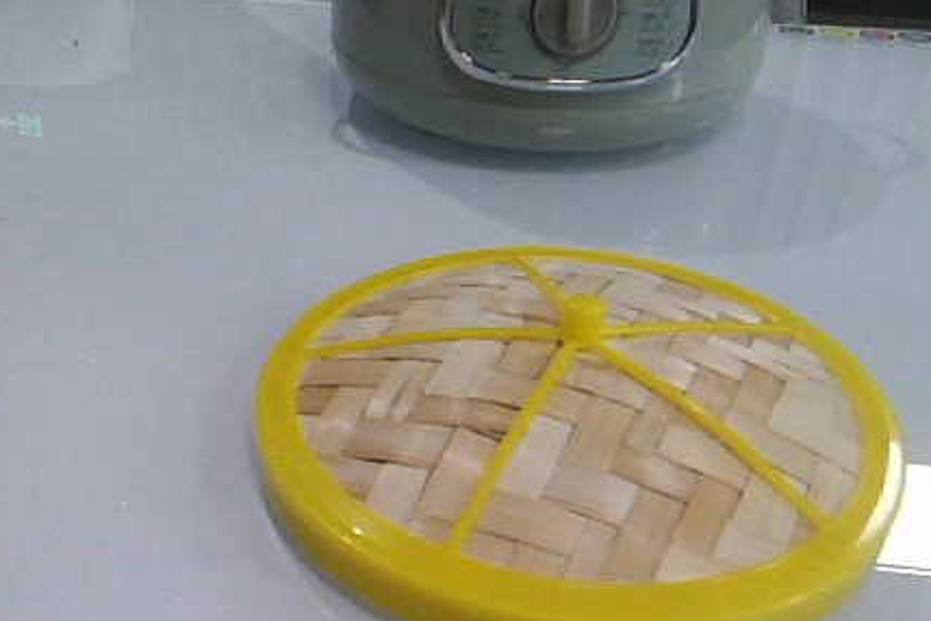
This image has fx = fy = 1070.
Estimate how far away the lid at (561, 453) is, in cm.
33.8
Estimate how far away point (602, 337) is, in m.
0.359
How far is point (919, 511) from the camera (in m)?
0.355
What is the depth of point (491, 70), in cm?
51.6
